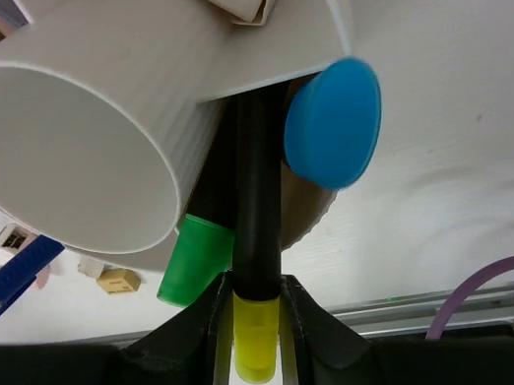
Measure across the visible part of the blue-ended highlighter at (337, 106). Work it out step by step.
Actual size ≈ 3.4 cm
Edges: (315, 183), (352, 58)
Apparent size = √((352 − 315)² + (183 − 58)²) = 130 px
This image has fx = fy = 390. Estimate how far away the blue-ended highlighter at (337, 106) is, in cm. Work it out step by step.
Distance = focal length × actual size ÷ apparent size = 390 × 3.4 ÷ 130 = 10.2 cm
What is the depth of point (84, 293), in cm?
38.7
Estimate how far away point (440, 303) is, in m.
0.310
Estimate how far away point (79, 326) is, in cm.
44.6
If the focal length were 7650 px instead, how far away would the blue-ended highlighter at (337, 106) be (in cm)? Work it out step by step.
Distance = focal length × actual size ÷ apparent size = 7650 × 3.4 ÷ 130 = 200.1 cm
